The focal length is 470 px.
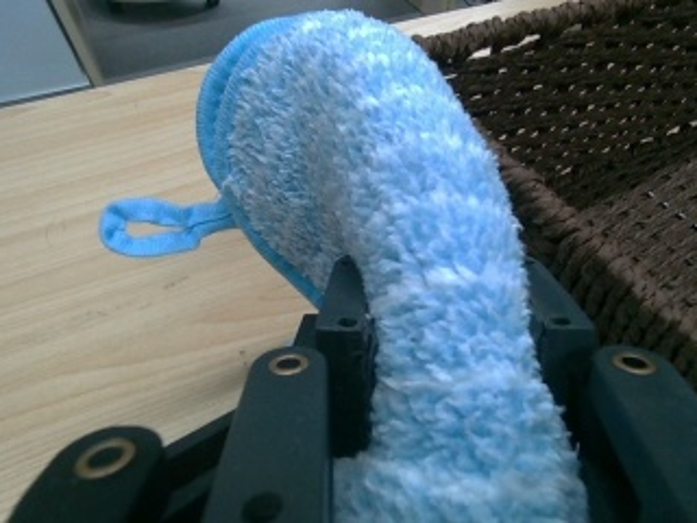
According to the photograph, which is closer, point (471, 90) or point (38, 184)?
point (471, 90)

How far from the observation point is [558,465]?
66mm

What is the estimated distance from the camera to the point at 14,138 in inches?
13.03

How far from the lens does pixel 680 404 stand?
0.06 meters

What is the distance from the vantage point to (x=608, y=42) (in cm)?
23.4

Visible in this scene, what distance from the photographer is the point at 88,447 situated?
6.1 cm

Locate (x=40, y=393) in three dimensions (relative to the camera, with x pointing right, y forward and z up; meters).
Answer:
(-0.134, 0.217, -0.058)

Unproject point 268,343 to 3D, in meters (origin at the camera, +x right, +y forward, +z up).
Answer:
(-0.037, 0.230, -0.039)

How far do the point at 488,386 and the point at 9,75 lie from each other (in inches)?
61.73

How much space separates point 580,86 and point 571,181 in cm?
6.0

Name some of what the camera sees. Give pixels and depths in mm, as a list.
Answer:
- blue fluffy cloth [404, 205]: 80 mm

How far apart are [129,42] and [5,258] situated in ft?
5.13

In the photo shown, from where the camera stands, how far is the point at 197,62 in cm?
149.6

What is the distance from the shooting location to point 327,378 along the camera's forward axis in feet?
0.23

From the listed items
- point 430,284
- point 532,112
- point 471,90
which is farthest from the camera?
point 532,112

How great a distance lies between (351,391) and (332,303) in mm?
15

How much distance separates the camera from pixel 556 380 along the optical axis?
75mm

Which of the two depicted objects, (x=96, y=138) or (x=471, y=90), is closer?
(x=471, y=90)
